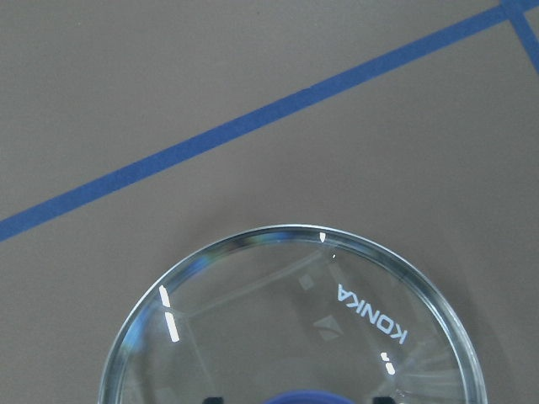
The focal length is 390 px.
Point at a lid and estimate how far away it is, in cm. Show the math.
Position in the image: (292, 313)
Endpoints: (130, 314), (454, 314)
Size in pixels = 454 - 130 = 324 px
True size ≈ 16.4 cm
Depth = focal length · true size / size in pixels = 390 · 16.4 / 324 = 19.7 cm
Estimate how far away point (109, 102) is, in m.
0.215
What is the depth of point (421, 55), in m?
0.227
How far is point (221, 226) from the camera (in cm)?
21.3
